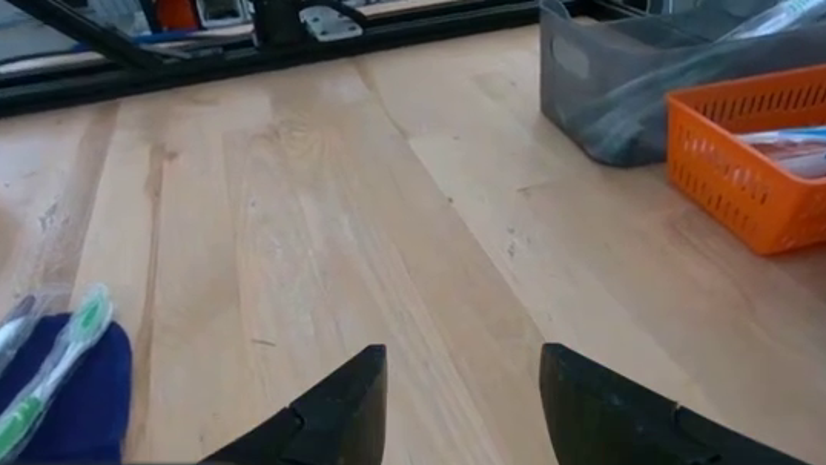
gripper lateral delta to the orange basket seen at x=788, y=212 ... 17.4 cm to the right
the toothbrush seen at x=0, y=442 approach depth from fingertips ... 6.2 cm
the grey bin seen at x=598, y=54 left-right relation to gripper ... right
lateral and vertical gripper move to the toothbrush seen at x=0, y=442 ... 17.3 cm to the left, then 7.2 cm down
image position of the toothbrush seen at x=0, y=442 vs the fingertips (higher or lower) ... lower
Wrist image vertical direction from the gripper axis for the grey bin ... up
